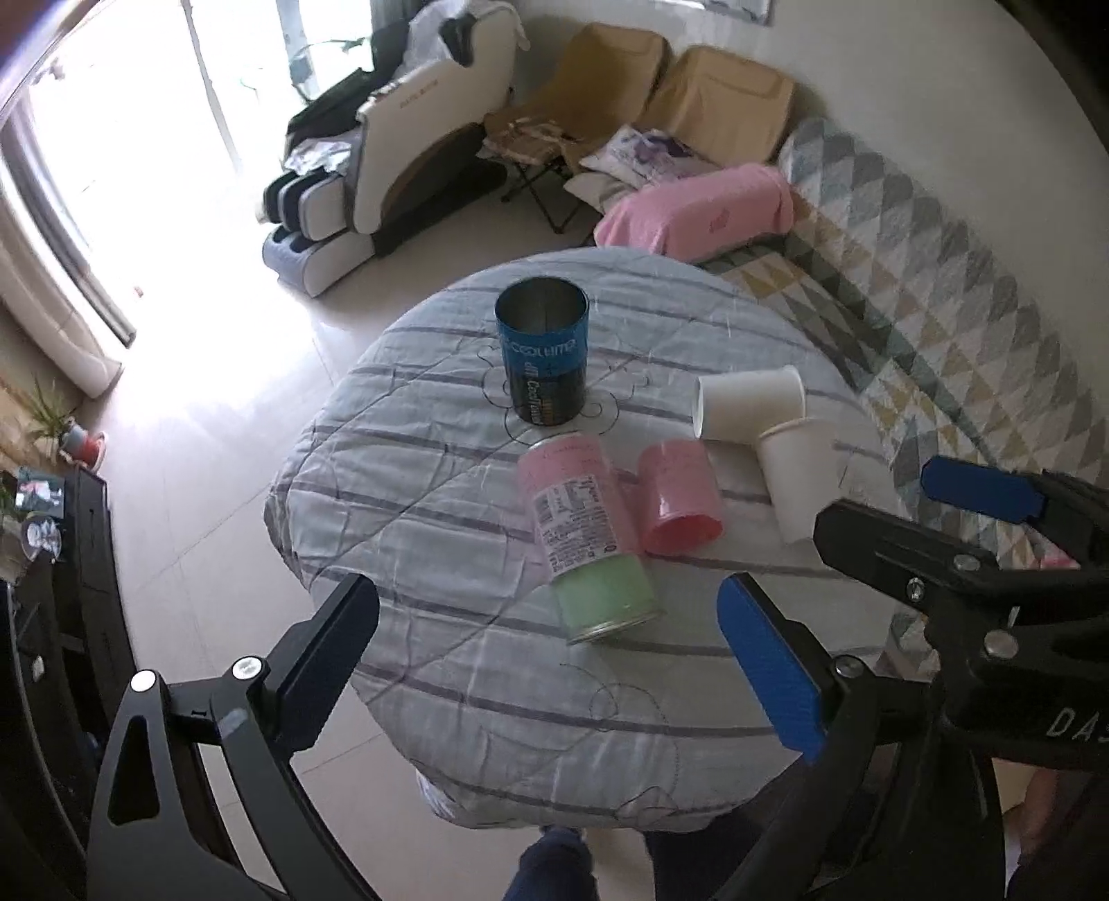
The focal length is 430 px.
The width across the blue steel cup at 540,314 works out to 5.8 cm.
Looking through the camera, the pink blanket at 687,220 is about 79.4 cm away.
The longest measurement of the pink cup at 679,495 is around 8.2 cm.
